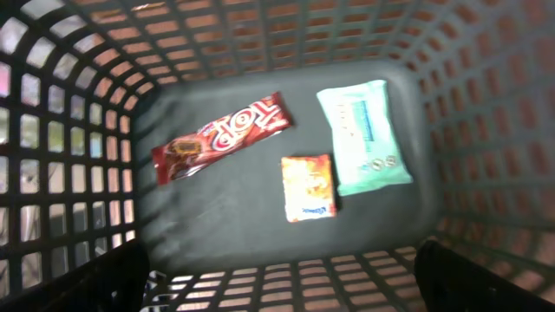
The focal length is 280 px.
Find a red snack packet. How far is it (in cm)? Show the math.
Pixel: (258, 121)
Edges: (156, 169), (285, 109)
Apparent size = sqrt((285 - 156)**2 + (169 - 109)**2) = 142 px
True size ~ 16.7 cm
Depth = focal length * true size / apparent size = 280 * 16.7 / 142 = 32.9 cm
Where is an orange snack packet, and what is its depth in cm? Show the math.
Pixel: (307, 170)
Edges: (304, 157), (311, 218)
Apparent size = sqrt((311 - 304)**2 + (218 - 157)**2) = 61 px
True size ~ 6.8 cm
Depth = focal length * true size / apparent size = 280 * 6.8 / 61 = 31.2 cm
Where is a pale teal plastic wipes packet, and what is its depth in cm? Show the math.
Pixel: (368, 160)
Edges: (353, 86), (376, 189)
Apparent size = sqrt((376 - 353)**2 + (189 - 86)**2) = 106 px
True size ~ 12.7 cm
Depth = focal length * true size / apparent size = 280 * 12.7 / 106 = 33.5 cm
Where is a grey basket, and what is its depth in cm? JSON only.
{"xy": [126, 70], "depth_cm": 29.9}
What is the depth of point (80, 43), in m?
0.244
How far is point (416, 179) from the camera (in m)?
0.335
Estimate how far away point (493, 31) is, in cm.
22.9
